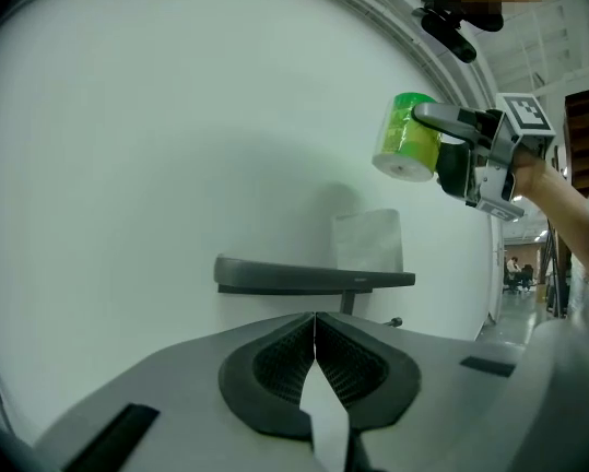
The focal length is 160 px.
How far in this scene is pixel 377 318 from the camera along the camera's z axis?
1.022 feet

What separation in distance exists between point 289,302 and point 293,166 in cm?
21.0

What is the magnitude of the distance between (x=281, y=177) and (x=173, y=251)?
179mm

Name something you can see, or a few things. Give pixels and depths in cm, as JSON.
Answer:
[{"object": "holder", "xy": [314, 275], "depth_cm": 14.9}, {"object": "roll", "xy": [407, 138], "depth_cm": 15.3}]

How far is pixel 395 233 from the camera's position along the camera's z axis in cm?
23.2

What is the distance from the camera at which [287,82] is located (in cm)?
25.4

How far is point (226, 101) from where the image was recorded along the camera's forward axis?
0.21 metres

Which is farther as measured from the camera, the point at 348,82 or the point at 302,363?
the point at 348,82

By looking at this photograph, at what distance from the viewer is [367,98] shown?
34.7 centimetres

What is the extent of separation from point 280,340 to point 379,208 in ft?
1.10

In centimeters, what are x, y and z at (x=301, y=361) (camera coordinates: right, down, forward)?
(0.2, 7.7, 8.8)

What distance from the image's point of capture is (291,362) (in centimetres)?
7.9

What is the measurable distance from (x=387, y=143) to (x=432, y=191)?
46.0cm

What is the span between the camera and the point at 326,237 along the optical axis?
26.9 centimetres

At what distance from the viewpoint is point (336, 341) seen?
0.271 feet

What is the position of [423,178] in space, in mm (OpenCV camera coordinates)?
(181, -82, 185)

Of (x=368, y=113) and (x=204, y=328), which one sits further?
(x=368, y=113)

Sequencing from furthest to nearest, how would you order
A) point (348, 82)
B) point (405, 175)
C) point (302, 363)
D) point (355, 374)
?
point (348, 82) > point (405, 175) > point (302, 363) > point (355, 374)
